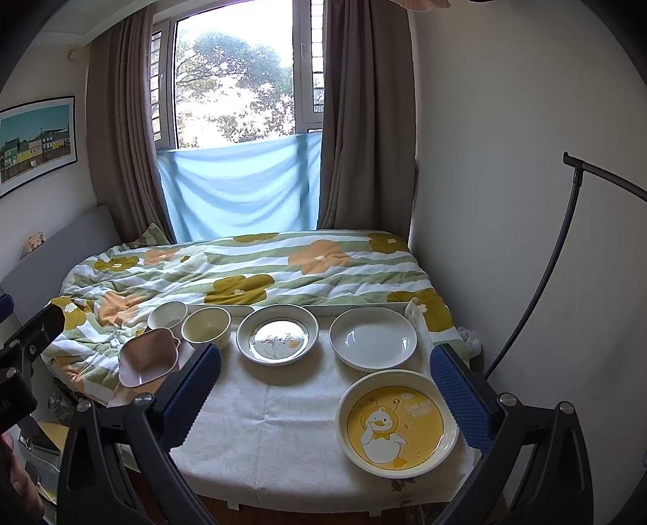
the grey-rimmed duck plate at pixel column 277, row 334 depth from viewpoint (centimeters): 51
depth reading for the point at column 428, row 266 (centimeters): 122
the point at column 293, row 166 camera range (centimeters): 147
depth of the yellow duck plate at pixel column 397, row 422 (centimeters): 32
